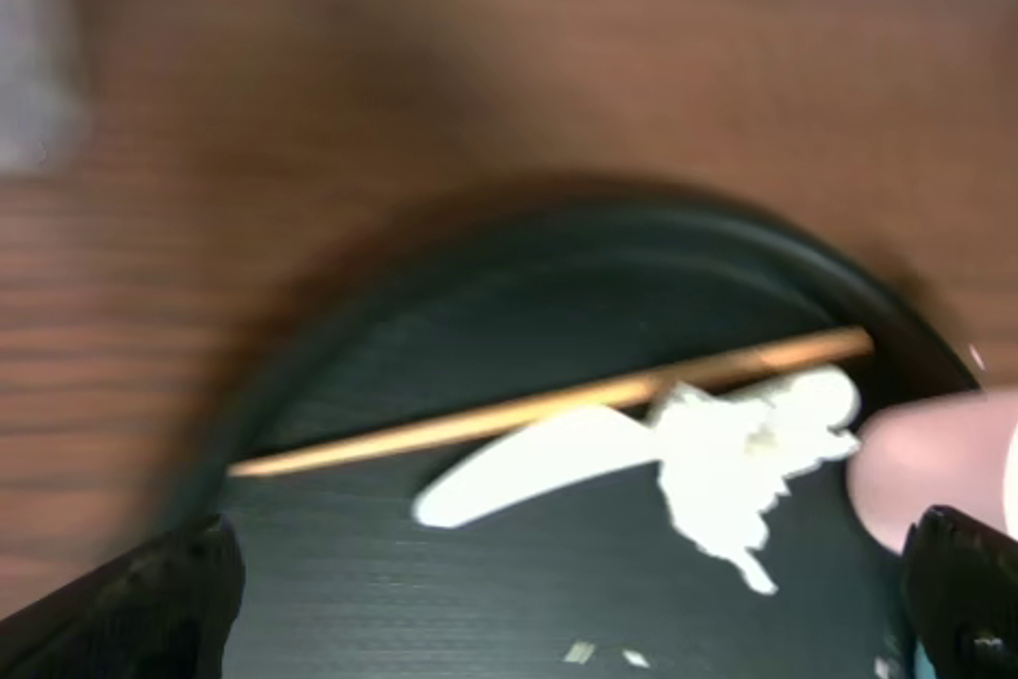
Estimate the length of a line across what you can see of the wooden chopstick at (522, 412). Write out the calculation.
Actual size ≈ 23.8 cm
Edge pixels: (236, 476), (867, 337)
Size in the image = √((867 - 236)² + (476 - 337)²) = 646 px
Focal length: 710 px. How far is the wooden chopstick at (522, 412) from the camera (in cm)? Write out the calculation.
Distance = focal length · actual size / size in the image = 710 · 23.8 / 646 = 26.2 cm
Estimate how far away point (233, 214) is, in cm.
22.7
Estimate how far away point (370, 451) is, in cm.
22.6
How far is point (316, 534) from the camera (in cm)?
21.7
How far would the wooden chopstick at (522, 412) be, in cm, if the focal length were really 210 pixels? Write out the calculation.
Distance = focal length · actual size / size in the image = 210 · 23.8 / 646 = 7.7 cm
